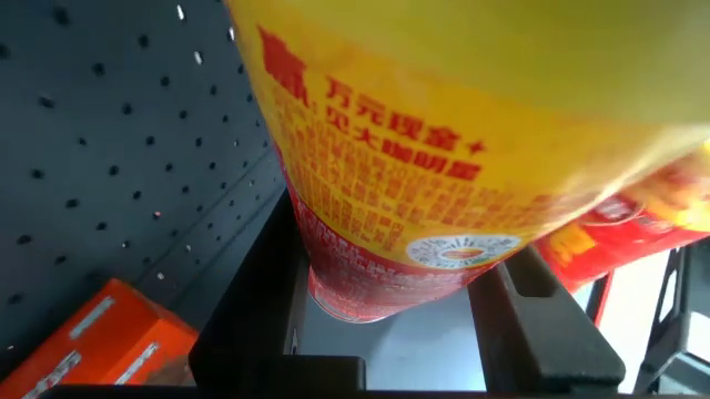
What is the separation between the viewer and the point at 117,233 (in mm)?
213

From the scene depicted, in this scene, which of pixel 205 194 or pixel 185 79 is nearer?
pixel 185 79

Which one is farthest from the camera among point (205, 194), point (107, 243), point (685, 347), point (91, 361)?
point (685, 347)

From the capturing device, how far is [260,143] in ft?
0.944

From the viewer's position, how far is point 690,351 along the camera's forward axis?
16.22 inches

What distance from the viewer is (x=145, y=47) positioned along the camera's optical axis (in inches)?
7.01

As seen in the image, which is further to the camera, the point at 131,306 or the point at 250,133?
the point at 250,133

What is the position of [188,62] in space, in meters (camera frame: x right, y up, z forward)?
(-0.093, 0.079, 0.202)

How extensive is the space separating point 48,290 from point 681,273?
66.2 centimetres

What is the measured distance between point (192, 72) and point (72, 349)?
15.6 centimetres

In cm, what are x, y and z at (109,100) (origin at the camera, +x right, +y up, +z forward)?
(-11.9, 5.0, 17.5)

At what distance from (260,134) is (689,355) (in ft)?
1.705

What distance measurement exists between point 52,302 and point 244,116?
157 millimetres

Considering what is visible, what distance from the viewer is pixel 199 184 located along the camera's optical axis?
0.252 m

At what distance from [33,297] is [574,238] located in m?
0.296

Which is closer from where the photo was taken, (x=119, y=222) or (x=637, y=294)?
(x=119, y=222)

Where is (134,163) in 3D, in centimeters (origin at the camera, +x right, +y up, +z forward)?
(-12.3, 2.3, 20.1)

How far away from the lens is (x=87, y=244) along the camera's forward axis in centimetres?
20.0

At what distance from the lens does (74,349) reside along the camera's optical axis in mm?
178

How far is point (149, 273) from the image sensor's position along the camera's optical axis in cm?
25.2

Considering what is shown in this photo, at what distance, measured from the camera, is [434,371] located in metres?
0.274

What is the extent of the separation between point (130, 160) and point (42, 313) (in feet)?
0.311

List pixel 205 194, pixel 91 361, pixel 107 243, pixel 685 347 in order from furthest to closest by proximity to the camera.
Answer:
1. pixel 685 347
2. pixel 205 194
3. pixel 107 243
4. pixel 91 361
